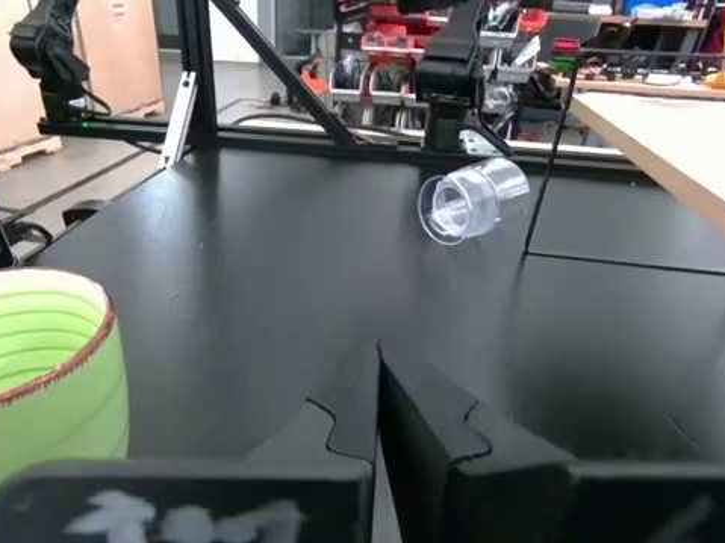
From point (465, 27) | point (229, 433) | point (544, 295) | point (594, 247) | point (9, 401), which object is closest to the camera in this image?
point (9, 401)

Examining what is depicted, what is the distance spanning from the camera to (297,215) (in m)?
0.524

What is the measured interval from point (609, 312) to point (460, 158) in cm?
36.2

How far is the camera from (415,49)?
2239 millimetres

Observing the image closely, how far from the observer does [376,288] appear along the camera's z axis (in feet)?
1.327

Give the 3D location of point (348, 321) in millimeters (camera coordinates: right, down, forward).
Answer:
(-11, 37, 362)

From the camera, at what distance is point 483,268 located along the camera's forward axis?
44.3 centimetres

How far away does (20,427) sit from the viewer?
0.140 meters

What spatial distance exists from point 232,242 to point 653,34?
3707 millimetres

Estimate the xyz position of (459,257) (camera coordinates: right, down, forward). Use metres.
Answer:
(0.088, -0.012, 0.458)

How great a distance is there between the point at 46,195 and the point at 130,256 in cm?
295.5

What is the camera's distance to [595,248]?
1.604 ft

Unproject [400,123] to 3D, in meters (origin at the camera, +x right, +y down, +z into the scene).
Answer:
(0.160, -0.644, 2.161)

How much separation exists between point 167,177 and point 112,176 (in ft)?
9.692

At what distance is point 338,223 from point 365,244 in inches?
2.14

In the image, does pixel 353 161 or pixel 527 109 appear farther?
pixel 527 109

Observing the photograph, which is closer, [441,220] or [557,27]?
[441,220]

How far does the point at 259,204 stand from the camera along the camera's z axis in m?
0.545

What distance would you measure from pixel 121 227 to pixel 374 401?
474mm

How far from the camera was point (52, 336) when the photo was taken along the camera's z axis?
20.0 centimetres

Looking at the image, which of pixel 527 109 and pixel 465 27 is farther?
pixel 527 109

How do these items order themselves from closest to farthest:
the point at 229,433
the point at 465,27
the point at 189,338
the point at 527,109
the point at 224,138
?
the point at 229,433 < the point at 189,338 < the point at 465,27 < the point at 224,138 < the point at 527,109

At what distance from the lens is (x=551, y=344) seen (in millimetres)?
353
